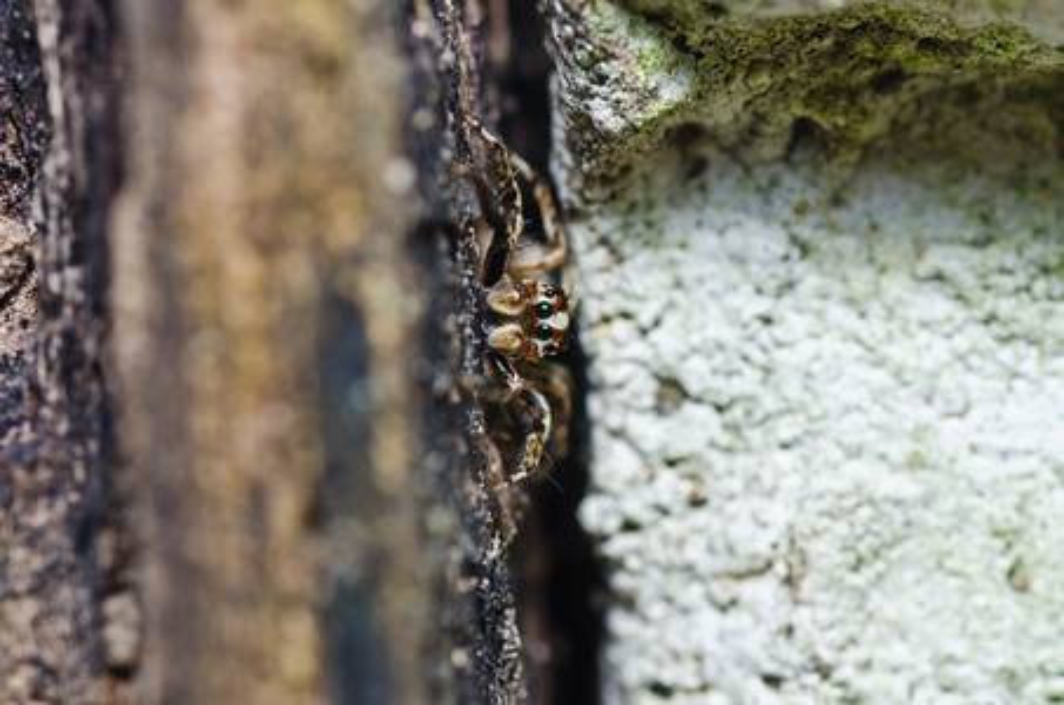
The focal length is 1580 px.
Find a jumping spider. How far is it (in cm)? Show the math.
Location: (520, 304)
Edge pixels: (477, 121), (539, 468)
Size in the image = √((539 − 477)² + (468 − 121)²) = 352 px
Real size ≈ 1.1 cm
Depth = focal length × real size ÷ size in the image = 1580 × 1.1 ÷ 352 = 4.9 cm
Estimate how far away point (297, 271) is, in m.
0.035
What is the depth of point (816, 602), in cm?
4.8
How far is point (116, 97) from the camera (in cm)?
3.6
